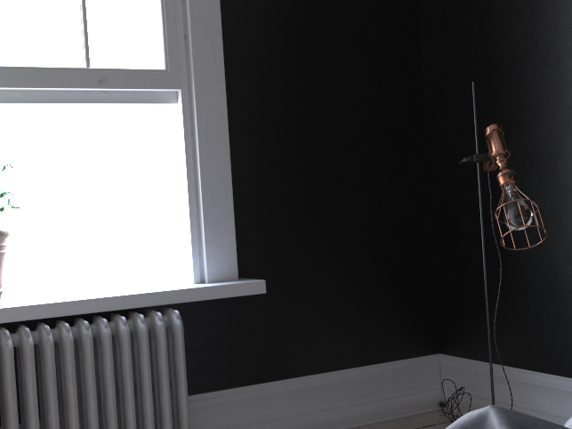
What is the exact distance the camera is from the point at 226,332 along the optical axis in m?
4.18

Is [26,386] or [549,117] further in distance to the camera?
[549,117]

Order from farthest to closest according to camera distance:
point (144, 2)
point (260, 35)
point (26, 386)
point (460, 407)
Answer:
1. point (460, 407)
2. point (260, 35)
3. point (144, 2)
4. point (26, 386)

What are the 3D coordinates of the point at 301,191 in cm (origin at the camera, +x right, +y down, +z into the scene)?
(8, -13, 444)

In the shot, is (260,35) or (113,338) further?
(260,35)

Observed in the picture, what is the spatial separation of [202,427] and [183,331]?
0.70 meters

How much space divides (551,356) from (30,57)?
2.98 metres

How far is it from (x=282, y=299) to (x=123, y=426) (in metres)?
1.17

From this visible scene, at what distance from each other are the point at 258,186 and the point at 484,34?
1484 mm

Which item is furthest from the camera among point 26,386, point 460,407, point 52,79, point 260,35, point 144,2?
point 460,407

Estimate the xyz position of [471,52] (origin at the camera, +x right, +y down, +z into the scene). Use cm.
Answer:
(103, -90, 451)

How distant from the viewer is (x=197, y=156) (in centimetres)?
399

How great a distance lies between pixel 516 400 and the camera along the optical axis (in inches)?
170

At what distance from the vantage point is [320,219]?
449cm

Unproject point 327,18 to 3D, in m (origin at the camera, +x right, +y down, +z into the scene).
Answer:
(0.23, -1.12, 4.56)

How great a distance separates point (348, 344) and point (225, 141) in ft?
4.59

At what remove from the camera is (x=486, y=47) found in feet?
14.5

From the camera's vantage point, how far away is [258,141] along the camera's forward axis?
431 centimetres

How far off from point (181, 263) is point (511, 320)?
182cm

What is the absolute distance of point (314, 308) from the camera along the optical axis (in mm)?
4454

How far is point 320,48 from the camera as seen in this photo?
4528mm

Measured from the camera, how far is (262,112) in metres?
4.33

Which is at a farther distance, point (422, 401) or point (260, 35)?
point (422, 401)
